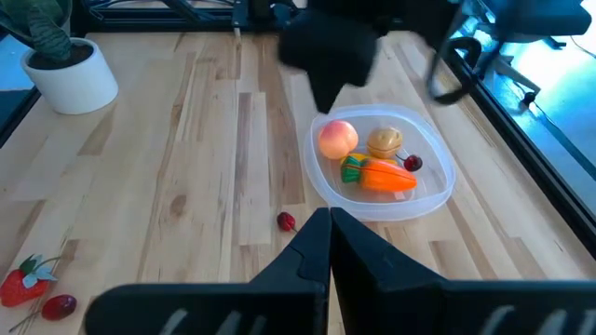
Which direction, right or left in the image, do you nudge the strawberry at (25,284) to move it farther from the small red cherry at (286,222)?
Left
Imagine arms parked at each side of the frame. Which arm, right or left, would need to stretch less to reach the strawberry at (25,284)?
Left
